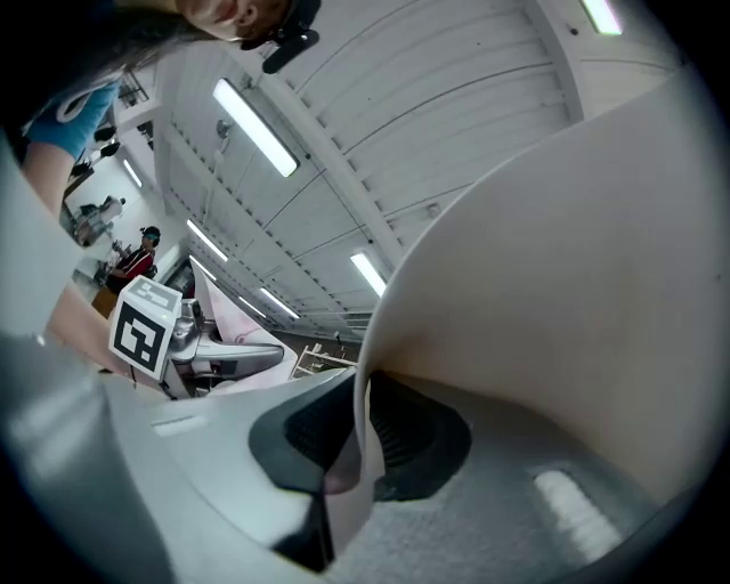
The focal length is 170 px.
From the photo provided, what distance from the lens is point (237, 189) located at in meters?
1.990

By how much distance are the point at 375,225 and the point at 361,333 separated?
8.555 feet

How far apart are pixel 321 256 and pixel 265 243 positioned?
1.166 meters

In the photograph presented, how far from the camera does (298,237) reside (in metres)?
2.388

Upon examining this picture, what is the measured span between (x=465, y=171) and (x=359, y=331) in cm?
323.6

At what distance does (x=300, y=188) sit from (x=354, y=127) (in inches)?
36.14

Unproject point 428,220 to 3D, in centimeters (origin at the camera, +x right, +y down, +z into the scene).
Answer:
(60.8, -64.0, 156.4)

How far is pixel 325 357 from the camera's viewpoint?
3306 mm

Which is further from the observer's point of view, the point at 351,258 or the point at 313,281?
the point at 313,281

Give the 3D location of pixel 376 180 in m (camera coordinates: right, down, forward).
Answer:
(0.102, -0.969, 1.433)

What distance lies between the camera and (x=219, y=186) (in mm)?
1982

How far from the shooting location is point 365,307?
10.596 feet

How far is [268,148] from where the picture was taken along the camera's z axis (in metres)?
1.079

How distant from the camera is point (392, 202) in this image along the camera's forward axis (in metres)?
1.550

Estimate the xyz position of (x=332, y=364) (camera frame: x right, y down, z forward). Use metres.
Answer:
(-0.727, 1.706, 3.531)

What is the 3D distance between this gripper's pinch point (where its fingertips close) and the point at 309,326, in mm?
4920

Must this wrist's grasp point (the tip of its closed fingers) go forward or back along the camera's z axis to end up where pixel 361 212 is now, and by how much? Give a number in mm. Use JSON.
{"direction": "forward", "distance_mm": 1468}

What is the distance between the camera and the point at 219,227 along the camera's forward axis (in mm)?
2890

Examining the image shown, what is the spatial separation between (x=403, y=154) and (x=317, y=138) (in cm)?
72.9

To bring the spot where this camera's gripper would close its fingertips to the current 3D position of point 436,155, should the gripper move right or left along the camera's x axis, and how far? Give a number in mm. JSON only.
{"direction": "right", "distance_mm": 557}

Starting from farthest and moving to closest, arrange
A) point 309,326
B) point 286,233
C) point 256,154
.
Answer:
point 309,326, point 286,233, point 256,154

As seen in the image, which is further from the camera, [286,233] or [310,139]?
[286,233]

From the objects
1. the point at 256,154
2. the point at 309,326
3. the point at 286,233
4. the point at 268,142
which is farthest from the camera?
the point at 309,326

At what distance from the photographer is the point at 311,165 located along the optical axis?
58.32 inches

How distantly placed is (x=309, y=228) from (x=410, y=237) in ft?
4.289

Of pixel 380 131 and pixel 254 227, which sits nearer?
pixel 380 131

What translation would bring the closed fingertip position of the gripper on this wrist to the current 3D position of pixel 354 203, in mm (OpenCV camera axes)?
(-102, -830, 1415)
